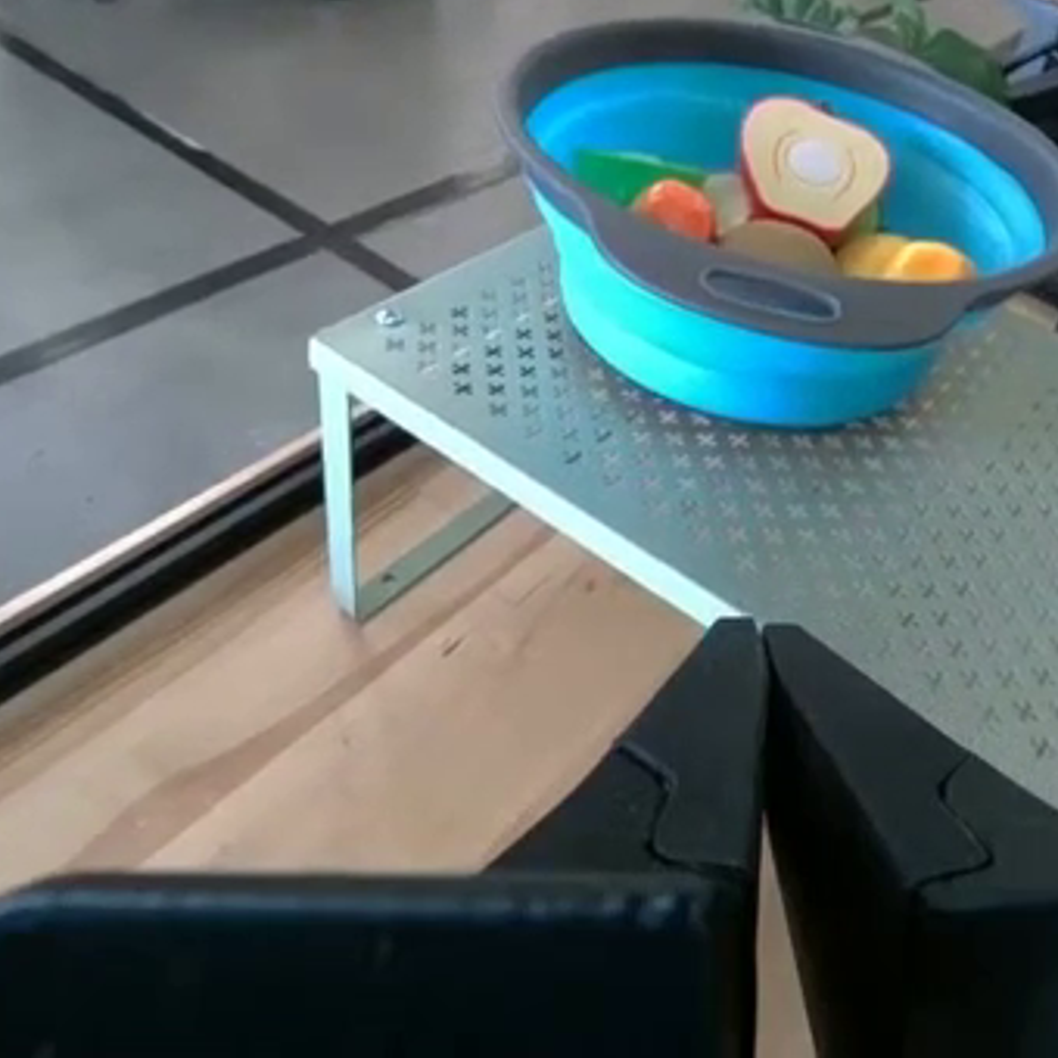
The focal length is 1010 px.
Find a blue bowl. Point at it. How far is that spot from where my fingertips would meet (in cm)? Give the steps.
Where the fingertips would meet: at (753, 683), depth ≈ 11.0 cm
Blue bowl: at (608, 73), depth ≈ 37.5 cm
Ahead = object depth − fingertip depth = 37.5 − 11.0 = 26.5 cm
Right of the fingertips ≈ -2.9 cm
Down from the fingertips ≈ -18.1 cm
Straight-line distance = √(ahead² + right² + down²) = √(26.5² + (-2.9)² + (-18.1)²) = 32.2 cm
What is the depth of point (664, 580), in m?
0.294
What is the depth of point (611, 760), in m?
0.074
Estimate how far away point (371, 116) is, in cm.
268.6
